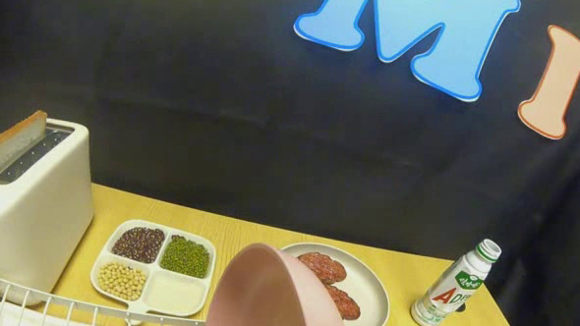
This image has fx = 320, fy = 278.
### depth of the point at (229, 230)
(A) 85 centimeters
(B) 198 centimeters
(C) 130 centimeters
(D) 56 centimeters
D

### Camera distance of the point at (331, 108)?
(A) 54 centimeters
(B) 27 centimeters
(C) 7 centimeters
(D) 14 centimeters
A

### What's the spatial distance between the small bottle at pixel (455, 284) and the point at (289, 243)?
(A) 30 centimeters
(B) 45 centimeters
A

### Check whether the distance from the camera to the small bottle at pixel (455, 284) exceeds 70 centimeters.
(A) No
(B) Yes
A

### What's the distance to the point at (456, 178) from the camera position?
(A) 61 centimeters
(B) 95 centimeters
(C) 148 centimeters
A

### Tell me the distance from the viewpoint to the point at (289, 243).
(A) 413 centimeters
(B) 214 centimeters
(C) 57 centimeters
(D) 110 centimeters
C

